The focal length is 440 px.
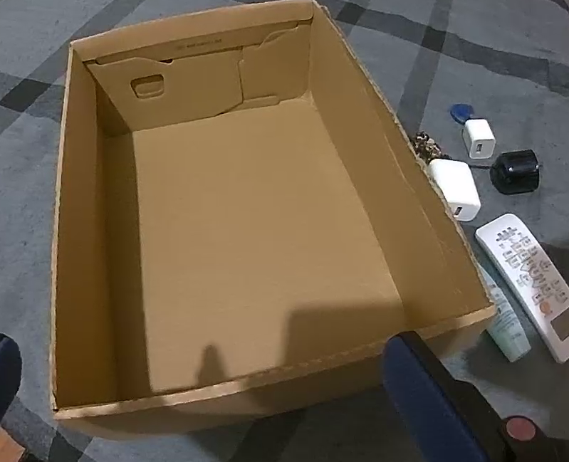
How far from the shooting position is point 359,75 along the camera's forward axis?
0.30 metres

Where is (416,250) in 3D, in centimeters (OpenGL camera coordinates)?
(9.0, -1.4, -28.9)

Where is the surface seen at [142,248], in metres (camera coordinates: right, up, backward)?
(-0.115, -0.015, -0.345)

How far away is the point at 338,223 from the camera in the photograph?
1.195 feet

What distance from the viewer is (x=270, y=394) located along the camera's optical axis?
0.21 metres

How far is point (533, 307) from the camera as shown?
0.30 metres

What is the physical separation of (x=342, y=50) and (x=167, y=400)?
0.27 meters

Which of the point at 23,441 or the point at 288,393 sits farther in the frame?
the point at 23,441

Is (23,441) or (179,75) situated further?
(179,75)

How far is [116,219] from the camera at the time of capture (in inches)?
14.04

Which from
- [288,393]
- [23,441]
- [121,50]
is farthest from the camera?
[121,50]

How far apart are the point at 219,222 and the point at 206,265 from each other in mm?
41

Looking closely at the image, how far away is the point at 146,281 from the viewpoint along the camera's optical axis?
330 millimetres

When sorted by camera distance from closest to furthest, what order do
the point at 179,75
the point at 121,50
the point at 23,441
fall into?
the point at 23,441 < the point at 121,50 < the point at 179,75

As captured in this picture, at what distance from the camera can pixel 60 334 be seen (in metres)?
0.19

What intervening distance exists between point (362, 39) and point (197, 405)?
0.47m

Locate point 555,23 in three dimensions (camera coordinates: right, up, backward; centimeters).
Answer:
(46.2, 32.0, -56.0)

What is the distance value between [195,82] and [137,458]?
32.0 centimetres

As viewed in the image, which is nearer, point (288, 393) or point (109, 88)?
point (288, 393)

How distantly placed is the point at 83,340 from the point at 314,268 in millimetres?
181

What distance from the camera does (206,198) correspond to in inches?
14.69

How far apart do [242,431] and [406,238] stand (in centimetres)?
17.2

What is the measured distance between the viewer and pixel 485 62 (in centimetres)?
49.6
